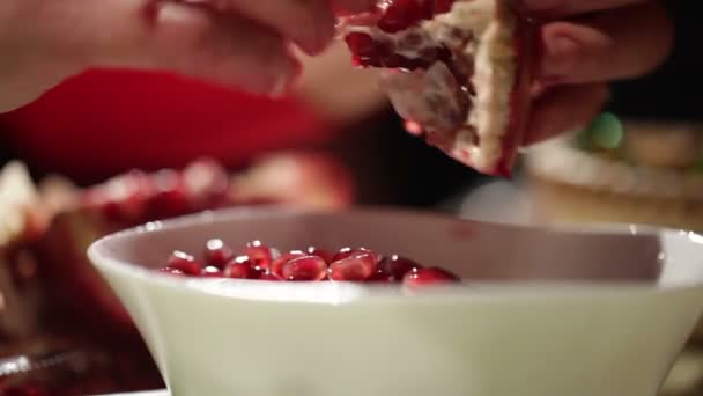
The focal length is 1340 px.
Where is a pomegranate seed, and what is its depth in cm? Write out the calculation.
Position in the image: (429, 277)
Endpoints: (402, 279), (458, 277)
Size in the image = √((458 - 402)² + (279 - 277)²) = 56 px
Physical size ≈ 1.1 cm
Depth = focal length × physical size / size in the image = 1340 × 1.1 / 56 = 26.3 cm
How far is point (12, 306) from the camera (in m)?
0.373
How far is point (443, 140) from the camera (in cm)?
32.3
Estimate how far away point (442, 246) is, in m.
0.318
